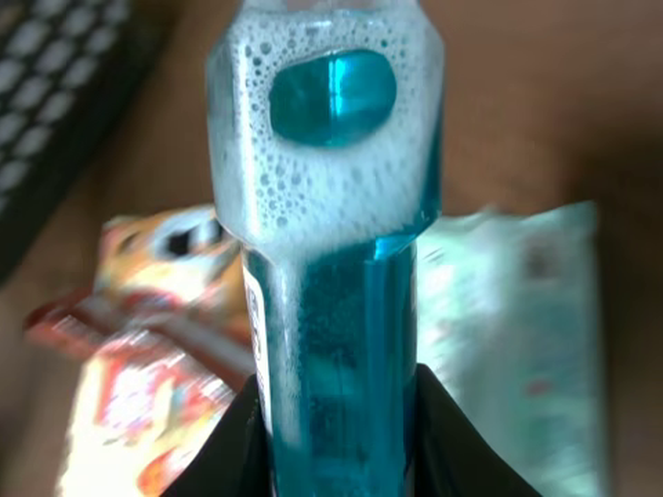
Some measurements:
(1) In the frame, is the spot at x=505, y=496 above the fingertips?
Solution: No.
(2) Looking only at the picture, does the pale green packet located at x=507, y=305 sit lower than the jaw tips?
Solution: No.
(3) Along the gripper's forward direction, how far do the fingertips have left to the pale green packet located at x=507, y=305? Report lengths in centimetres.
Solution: Approximately 10.8 cm.
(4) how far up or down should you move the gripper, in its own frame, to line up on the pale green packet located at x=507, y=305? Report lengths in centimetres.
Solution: Down by 4.1 cm.
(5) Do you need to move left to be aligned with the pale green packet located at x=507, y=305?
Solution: No.
